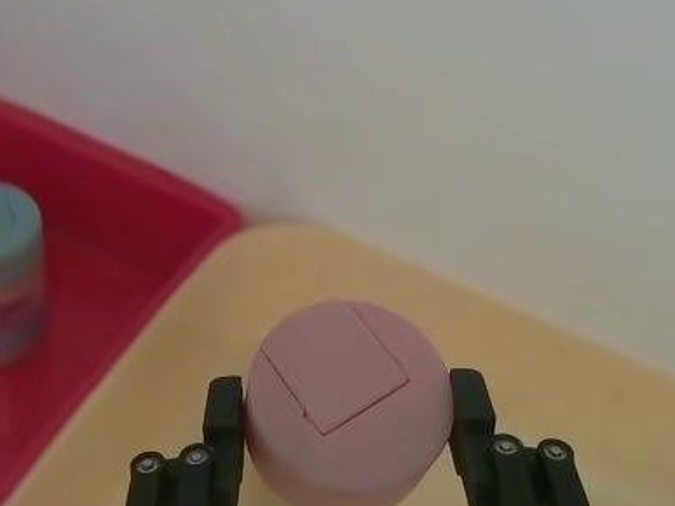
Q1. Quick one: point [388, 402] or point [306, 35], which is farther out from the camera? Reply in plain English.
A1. Point [306, 35].

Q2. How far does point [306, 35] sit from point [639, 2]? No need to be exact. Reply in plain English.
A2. ~5 in

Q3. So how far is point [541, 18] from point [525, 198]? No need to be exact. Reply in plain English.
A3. Roughly 3 in in a straight line.

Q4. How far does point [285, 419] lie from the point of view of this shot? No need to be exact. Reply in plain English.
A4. Point [285, 419] sits about 6 in away.

